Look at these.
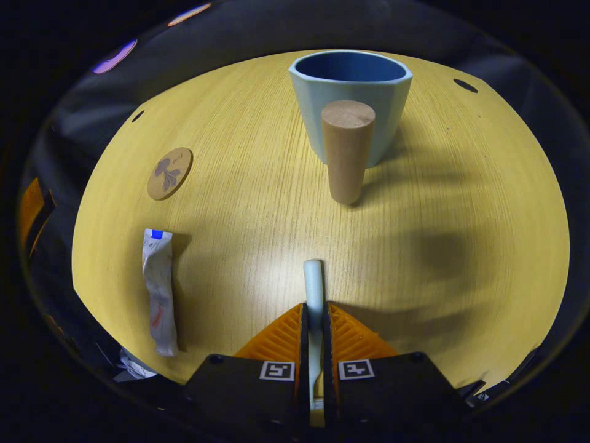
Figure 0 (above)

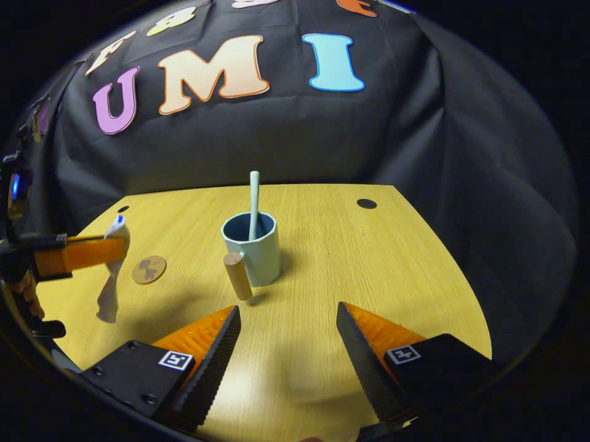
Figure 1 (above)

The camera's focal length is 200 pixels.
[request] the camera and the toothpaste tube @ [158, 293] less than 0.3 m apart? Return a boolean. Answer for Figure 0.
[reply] true
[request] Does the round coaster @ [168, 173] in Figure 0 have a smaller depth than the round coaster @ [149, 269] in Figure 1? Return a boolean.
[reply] true
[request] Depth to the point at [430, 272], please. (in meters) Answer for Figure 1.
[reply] approx. 0.274 m
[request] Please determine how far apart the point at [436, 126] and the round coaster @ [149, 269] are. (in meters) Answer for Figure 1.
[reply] approx. 0.957 m
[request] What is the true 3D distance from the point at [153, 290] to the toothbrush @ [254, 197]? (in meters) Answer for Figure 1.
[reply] approx. 0.254 m
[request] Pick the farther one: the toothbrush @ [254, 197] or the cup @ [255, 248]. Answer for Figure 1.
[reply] the toothbrush
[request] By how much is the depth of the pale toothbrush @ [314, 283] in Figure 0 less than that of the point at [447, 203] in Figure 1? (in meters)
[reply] 0.477 m
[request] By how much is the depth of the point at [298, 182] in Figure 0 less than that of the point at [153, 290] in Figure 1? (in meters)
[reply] 0.083 m
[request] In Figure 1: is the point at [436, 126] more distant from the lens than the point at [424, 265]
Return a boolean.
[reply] true
